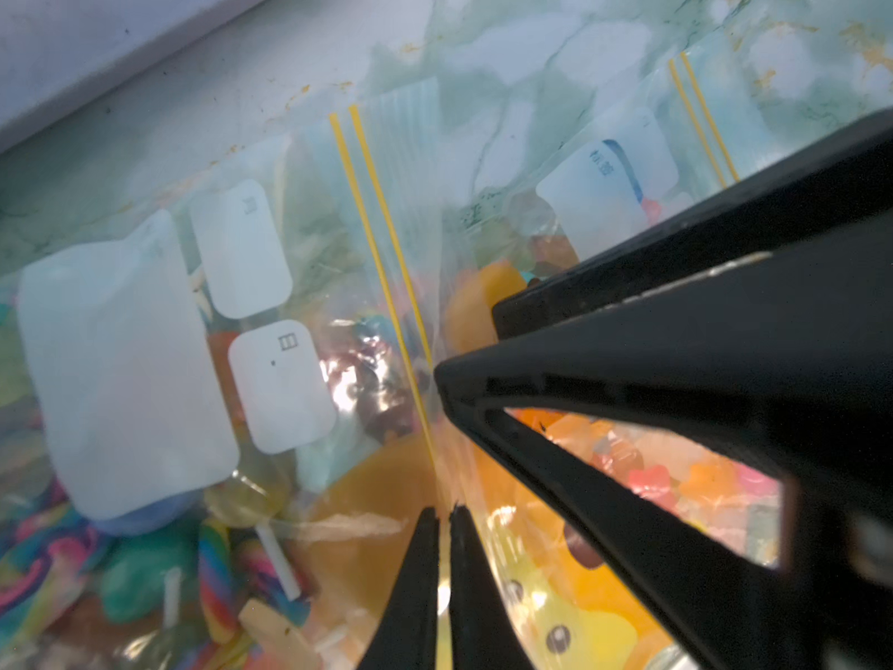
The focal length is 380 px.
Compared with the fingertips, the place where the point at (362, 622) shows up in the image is lower.
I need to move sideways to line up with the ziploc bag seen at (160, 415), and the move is 6.0 cm to the left.
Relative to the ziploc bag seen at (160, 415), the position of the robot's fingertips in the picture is lower.
